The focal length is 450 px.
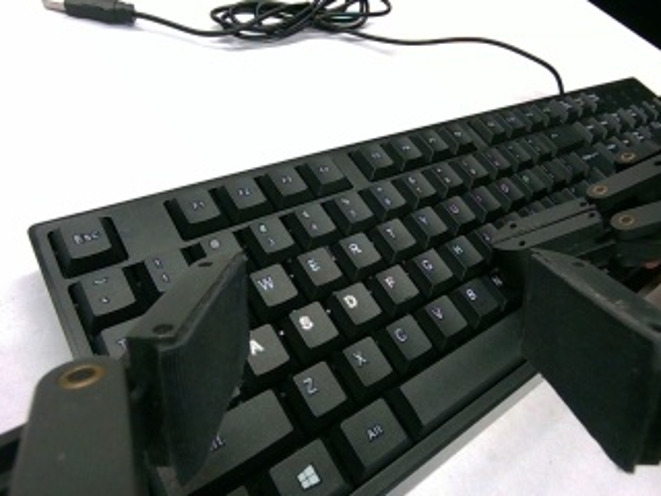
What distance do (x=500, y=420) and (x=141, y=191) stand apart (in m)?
0.173

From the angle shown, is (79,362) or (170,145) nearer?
(79,362)

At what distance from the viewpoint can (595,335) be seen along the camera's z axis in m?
0.074

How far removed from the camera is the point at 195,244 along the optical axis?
159mm

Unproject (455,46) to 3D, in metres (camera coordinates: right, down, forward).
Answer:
(0.100, -0.160, 0.351)

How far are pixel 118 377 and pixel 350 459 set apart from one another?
0.086 m

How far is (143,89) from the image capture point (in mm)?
233

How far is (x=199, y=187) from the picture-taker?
0.177 meters

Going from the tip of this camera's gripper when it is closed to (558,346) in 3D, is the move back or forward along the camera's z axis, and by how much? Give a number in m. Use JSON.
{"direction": "back", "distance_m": 0.028}

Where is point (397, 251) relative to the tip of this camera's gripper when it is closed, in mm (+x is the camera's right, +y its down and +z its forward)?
(12, -6, 65)

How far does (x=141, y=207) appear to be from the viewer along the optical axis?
0.542 feet

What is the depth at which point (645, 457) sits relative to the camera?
0.067m

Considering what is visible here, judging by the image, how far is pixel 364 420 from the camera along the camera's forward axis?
0.137 meters

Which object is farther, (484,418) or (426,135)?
(426,135)

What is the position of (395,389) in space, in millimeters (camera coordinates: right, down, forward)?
(22, 47, 147)

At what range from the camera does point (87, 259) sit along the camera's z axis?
0.480 ft

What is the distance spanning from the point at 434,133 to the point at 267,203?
105 mm

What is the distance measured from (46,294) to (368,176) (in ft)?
0.437

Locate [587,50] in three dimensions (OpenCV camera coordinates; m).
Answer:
(0.247, -0.189, 0.416)

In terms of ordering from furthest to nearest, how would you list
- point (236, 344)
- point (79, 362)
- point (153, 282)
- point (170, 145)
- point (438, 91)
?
1. point (438, 91)
2. point (170, 145)
3. point (153, 282)
4. point (236, 344)
5. point (79, 362)

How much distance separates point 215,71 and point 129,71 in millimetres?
45

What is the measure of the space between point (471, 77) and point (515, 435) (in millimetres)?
258

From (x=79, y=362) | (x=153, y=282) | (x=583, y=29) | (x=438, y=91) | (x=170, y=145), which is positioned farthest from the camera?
(x=583, y=29)

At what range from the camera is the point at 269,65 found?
0.275 metres

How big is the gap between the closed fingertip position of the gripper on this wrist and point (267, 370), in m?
0.052

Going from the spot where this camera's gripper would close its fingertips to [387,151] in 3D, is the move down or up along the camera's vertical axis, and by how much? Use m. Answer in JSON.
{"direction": "up", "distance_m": 0.054}

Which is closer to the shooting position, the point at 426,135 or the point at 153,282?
the point at 153,282
